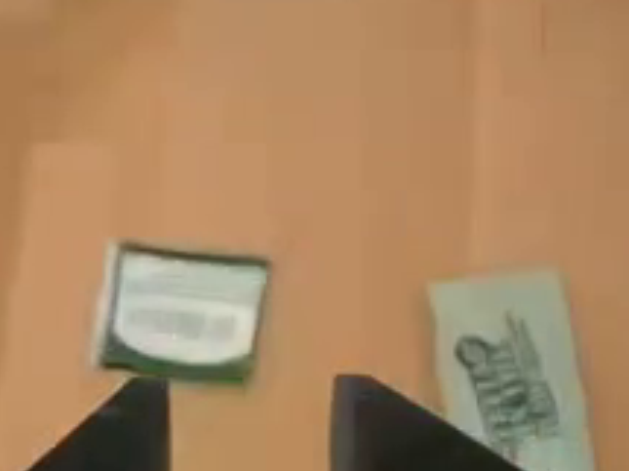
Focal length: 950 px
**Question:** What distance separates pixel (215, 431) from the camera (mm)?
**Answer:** Roughly 276 mm.

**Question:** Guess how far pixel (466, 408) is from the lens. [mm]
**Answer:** Roughly 266 mm.

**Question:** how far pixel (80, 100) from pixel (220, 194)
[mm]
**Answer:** Roughly 62 mm.

